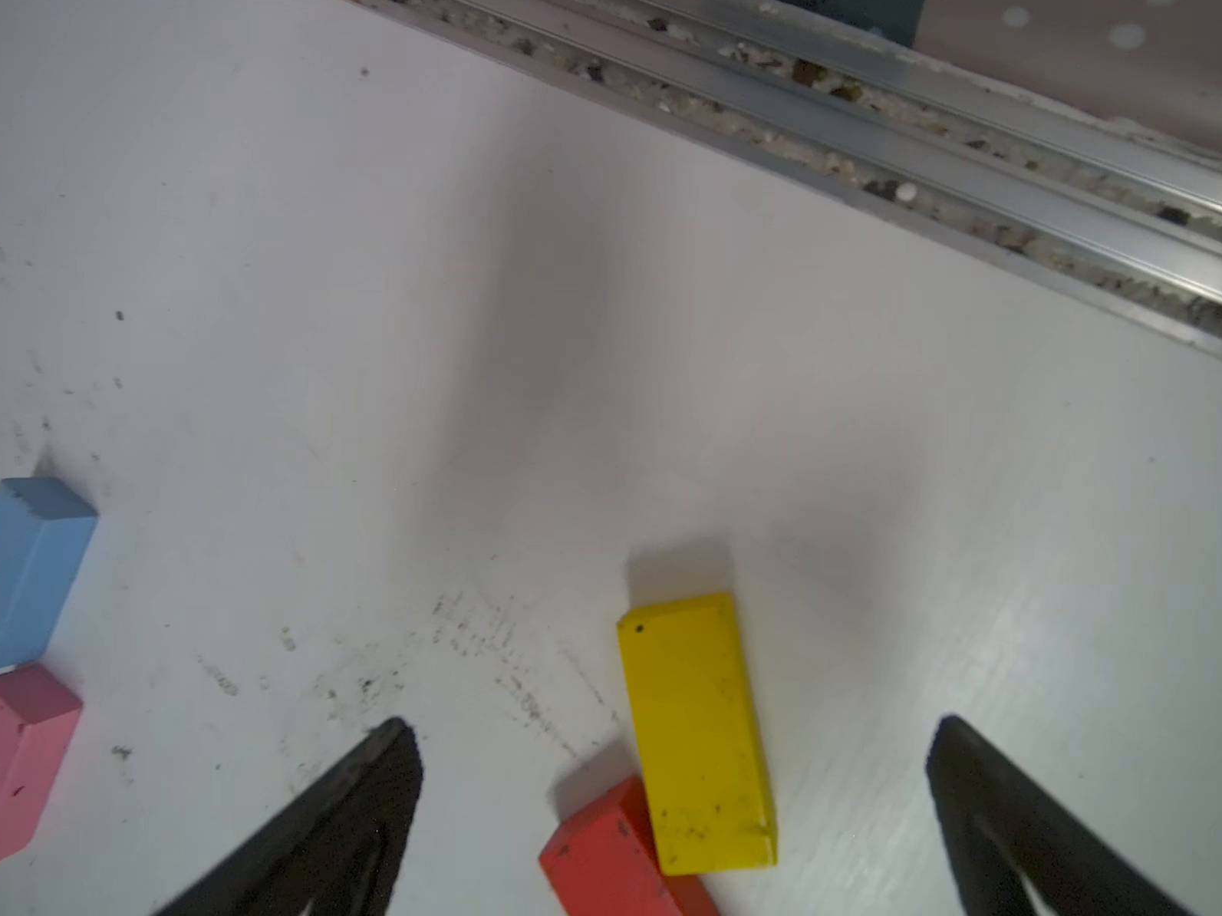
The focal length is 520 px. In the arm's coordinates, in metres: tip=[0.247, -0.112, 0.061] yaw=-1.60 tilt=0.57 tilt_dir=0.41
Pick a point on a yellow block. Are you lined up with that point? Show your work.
Yellow block: pixel (693, 729)
Where the gripper would land: (713, 671)
Error right in the picture: about -0.006 m
Error up in the picture: about -0.014 m
Picture right, in the arm's axes = (cos(yaw), sin(yaw)) = (cos(-1.60), sin(-1.60)) = (-0.029, -1.000)
Picture up, in the arm's axes = (-sin(yaw), cos(yaw)) = (1.000, -0.029)
Move = error right * picture right + error up * picture up = -0.006 * (-0.029, -1.000) + (-0.014) * (1.000, -0.029) = (-0.014, 0.006) m
Target = tip + move = (0.247, -0.112) + (-0.014, 0.006) = (0.233, -0.106) m
Length of the move = sqrt((-0.014)^2 + 0.006^2) = 0.015 m
Lined up (within 0.02 m)? 0.015 < 0.02, so yes
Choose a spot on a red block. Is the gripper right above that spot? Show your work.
Red block: pixel (609, 860)
Where the gripper would land: (713, 671)
Error right in the picture: about -0.028 m
Error up in the picture: about -0.048 m
Picture right, in the arm's axes = (cos(yaw), sin(yaw)) = (cos(-1.60), sin(-1.60)) = (-0.029, -1.000)
Picture up, in the arm's axes = (-sin(yaw), cos(yaw)) = (1.000, -0.029)
Move = error right * picture right + error up * picture up = -0.028 * (-0.029, -1.000) + (-0.048) * (1.000, -0.029) = (-0.047, 0.029) m
Target = tip + move = (0.247, -0.112) + (-0.047, 0.029) = (0.200, -0.083) m
Length of the move = sqrt((-0.047)^2 + 0.029^2) = 0.055 m
Lined up (within 0.02 m)? 0.055 >= 0.02, so no
